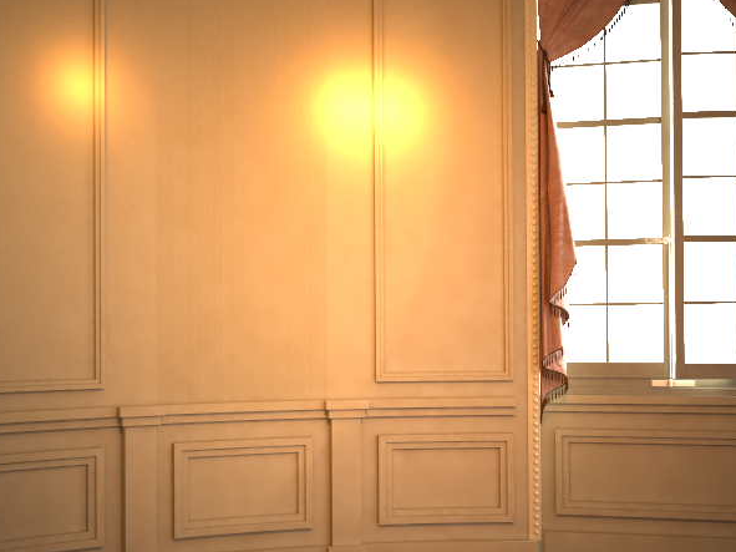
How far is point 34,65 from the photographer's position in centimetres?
489

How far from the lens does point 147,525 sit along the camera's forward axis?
198 inches

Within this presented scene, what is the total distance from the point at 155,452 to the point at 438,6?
8.57ft

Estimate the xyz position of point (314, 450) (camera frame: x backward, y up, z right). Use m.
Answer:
(-5.41, -0.86, -0.26)

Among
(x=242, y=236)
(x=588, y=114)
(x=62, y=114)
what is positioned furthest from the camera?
(x=588, y=114)

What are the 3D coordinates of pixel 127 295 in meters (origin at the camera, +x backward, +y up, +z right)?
(-5.08, -0.09, -1.10)

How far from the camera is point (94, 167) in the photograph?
503cm

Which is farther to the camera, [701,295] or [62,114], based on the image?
[701,295]

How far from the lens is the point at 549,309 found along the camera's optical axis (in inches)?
213

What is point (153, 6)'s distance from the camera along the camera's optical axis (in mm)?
5212

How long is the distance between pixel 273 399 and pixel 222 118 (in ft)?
4.51

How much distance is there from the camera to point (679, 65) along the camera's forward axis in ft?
18.3

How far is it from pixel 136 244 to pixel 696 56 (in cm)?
292

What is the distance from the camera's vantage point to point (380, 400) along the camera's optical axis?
544 cm

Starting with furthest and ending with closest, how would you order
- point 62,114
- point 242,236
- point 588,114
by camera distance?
point 588,114 > point 242,236 > point 62,114

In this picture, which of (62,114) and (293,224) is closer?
(62,114)

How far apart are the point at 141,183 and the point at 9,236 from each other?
664mm

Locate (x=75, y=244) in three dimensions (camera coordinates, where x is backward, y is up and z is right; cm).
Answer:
(-496, 14, -131)

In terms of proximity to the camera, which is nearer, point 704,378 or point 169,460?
point 169,460

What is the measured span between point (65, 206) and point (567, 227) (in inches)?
93.7

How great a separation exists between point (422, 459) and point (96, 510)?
161cm

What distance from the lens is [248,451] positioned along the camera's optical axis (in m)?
5.29

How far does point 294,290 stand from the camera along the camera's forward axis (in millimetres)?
5418
